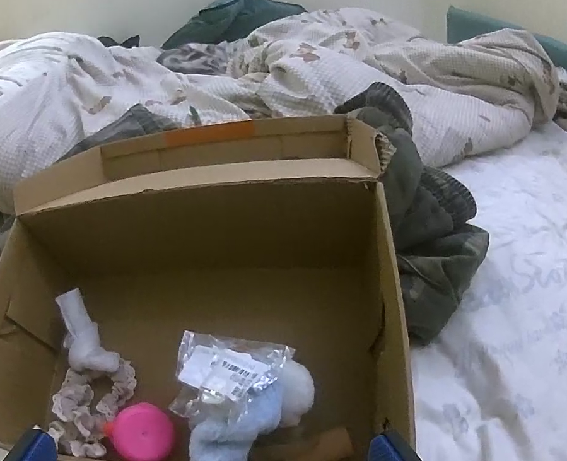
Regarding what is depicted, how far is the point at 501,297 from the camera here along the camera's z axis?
342 millimetres

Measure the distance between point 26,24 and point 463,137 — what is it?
1.715 meters

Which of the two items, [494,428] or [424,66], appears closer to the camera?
[494,428]

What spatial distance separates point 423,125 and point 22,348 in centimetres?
55.5

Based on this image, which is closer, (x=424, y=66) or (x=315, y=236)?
(x=315, y=236)

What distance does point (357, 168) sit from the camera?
11.98 inches

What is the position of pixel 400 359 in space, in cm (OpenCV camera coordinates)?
(6.3, 6.4, 18.9)

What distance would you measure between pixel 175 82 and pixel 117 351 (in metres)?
0.588

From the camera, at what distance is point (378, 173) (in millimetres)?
257

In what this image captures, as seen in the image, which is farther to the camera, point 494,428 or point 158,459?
point 494,428

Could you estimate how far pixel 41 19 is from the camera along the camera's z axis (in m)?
1.281

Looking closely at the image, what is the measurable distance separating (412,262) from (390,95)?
0.157 meters

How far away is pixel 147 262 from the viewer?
0.327m

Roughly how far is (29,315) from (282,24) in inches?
40.35

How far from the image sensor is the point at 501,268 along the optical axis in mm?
375

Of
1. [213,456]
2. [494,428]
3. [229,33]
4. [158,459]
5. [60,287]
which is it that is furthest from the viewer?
[229,33]

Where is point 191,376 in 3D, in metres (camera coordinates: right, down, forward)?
(-0.055, 0.087, 0.217)

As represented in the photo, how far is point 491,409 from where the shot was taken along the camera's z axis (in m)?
0.256

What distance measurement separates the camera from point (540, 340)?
11.64 inches

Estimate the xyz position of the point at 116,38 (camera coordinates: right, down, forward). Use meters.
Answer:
(-0.650, -0.872, 1.419)

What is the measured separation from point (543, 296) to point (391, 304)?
0.819 feet

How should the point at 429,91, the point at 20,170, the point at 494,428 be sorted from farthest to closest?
the point at 429,91 > the point at 20,170 > the point at 494,428

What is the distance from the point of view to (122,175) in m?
0.431
